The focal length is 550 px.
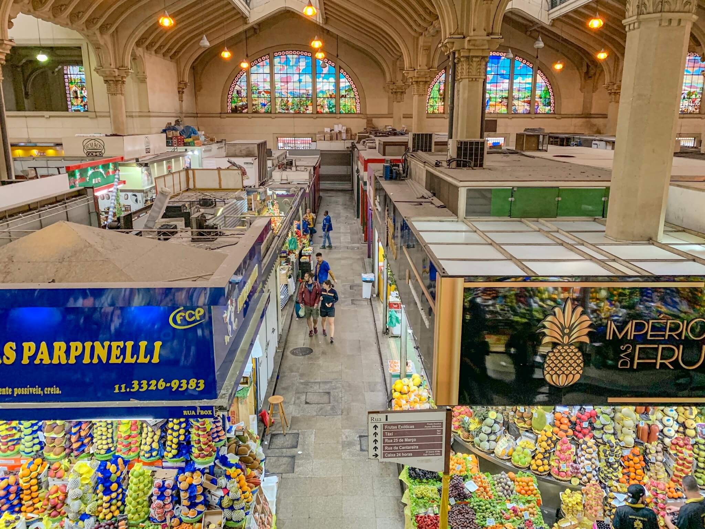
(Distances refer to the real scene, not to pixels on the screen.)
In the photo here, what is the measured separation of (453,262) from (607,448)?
2792mm

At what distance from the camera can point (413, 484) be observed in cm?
570

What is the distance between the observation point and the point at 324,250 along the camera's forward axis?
17891 millimetres

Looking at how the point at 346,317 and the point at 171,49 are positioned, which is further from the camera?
the point at 171,49

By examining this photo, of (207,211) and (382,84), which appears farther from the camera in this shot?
(382,84)

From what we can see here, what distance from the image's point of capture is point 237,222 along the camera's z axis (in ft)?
30.2

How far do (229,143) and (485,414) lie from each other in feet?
48.9

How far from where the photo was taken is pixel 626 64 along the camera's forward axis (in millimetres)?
5812

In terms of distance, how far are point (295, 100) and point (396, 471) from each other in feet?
95.5

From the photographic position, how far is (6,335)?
3980 mm

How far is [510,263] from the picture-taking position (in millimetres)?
4977

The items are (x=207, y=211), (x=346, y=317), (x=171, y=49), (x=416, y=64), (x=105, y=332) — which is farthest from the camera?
(x=171, y=49)

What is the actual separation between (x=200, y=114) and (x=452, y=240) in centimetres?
2930

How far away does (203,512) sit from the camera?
4492 millimetres

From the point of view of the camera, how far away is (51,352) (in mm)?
4047

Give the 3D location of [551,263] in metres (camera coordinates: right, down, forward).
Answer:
(1.82, 0.00, 5.02)

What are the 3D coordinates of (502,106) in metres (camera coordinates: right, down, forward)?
(8.67, -9.13, 31.69)

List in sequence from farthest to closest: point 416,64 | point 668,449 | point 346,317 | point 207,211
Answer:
point 416,64 → point 346,317 → point 207,211 → point 668,449

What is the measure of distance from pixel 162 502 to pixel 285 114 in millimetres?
30164

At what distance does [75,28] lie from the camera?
63.0 ft

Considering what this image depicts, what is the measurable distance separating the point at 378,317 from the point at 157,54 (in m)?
19.9

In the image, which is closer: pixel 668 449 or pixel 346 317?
pixel 668 449

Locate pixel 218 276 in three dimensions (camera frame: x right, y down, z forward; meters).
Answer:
(-1.01, 0.09, 4.14)
